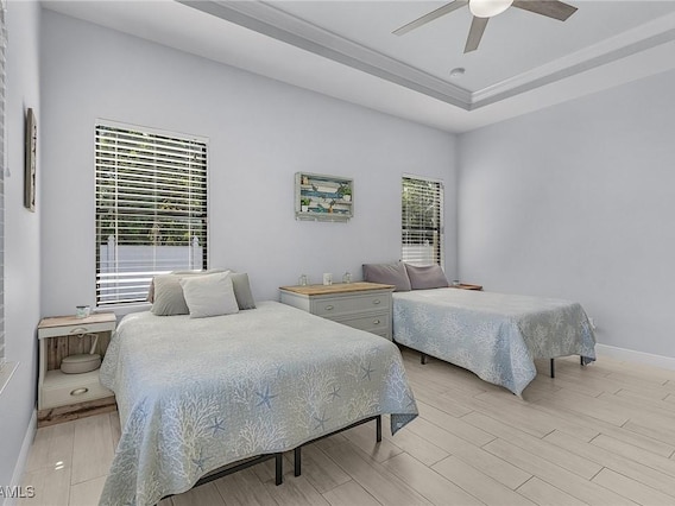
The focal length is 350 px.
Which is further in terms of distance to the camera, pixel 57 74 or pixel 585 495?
pixel 57 74

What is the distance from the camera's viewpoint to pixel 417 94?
4075mm

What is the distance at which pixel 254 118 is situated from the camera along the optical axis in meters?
3.61

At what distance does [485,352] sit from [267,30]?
3274 millimetres

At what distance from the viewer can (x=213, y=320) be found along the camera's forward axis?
261 cm

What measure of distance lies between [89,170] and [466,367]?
3592mm

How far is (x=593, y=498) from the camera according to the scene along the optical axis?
172cm

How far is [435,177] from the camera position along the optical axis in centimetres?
535

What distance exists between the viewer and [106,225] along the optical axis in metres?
2.89

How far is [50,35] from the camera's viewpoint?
263 cm

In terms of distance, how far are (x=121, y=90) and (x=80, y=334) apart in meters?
1.99

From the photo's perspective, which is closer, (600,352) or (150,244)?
(150,244)

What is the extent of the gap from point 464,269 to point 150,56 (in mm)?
4800

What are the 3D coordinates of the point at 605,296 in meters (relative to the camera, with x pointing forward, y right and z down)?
(4.00, 3.01, 0.49)

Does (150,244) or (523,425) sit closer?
(523,425)

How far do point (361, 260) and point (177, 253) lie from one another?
2207 mm

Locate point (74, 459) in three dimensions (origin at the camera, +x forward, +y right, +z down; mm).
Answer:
(1991, -1507, 1180)

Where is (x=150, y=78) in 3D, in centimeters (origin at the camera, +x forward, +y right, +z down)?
(303, -163, -151)

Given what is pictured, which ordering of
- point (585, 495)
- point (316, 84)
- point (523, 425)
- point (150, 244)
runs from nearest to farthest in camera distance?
1. point (585, 495)
2. point (523, 425)
3. point (150, 244)
4. point (316, 84)

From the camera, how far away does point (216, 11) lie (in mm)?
2675

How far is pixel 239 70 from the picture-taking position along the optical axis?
3504 millimetres

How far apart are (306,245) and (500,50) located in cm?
279

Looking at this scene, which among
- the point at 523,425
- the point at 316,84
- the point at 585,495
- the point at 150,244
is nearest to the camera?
the point at 585,495
